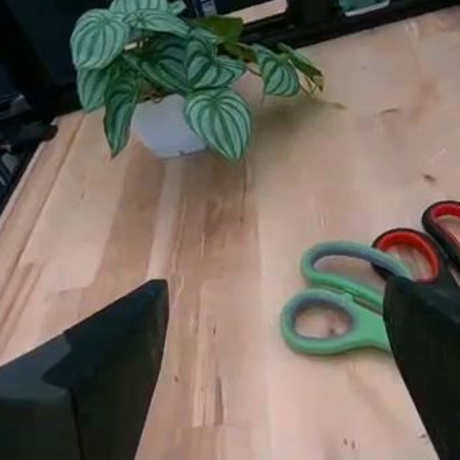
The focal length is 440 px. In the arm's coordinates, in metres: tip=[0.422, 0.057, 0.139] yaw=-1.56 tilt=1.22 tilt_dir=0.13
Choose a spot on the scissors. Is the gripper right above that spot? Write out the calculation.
Scissors: pixel (337, 292)
Going straight down, the gripper lands: below the picture
Error right in the picture ≈ 0.013 m
Error up in the picture ≈ 0.096 m
Picture right, in the arm's axes = (cos(yaw), sin(yaw)) = (cos(-1.56), sin(-1.56)) = (0.011, -1.000)
Picture up, in the arm's axes = (-sin(yaw), cos(yaw)) = (1.000, 0.011)
Move = error right * picture right + error up * picture up = 0.013 * (0.011, -1.000) + 0.096 * (1.000, 0.011) = (0.096, -0.012) m
Goal = tip + move = (0.422, 0.057) + (0.096, -0.012) = (0.518, 0.045) m
Distance to move = sqrt(0.096^2 + (-0.012)^2) = 0.097 m
Lined up (within 0.02 m)? 0.097 >= 0.02, so no
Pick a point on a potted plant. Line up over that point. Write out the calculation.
Potted plant: pixel (152, 56)
Going straight down, the gripper lands: below the picture
Error right in the picture ≈ -0.088 m
Error up in the picture ≈ 0.278 m
Picture right, in the arm's axes = (cos(yaw), sin(yaw)) = (cos(-1.56), sin(-1.56)) = (0.011, -1.000)
Picture up, in the arm's axes = (-sin(yaw), cos(yaw)) = (1.000, 0.011)
Move = error right * picture right + error up * picture up = -0.088 * (0.011, -1.000) + 0.278 * (1.000, 0.011) = (0.277, 0.091) m
Goal = tip + move = (0.422, 0.057) + (0.277, 0.091) = (0.699, 0.148) m
Distance to move = sqrt(0.277^2 + 0.091^2) = 0.292 m
Lined up already (within 0.02 m)? 0.292 >= 0.02, so no
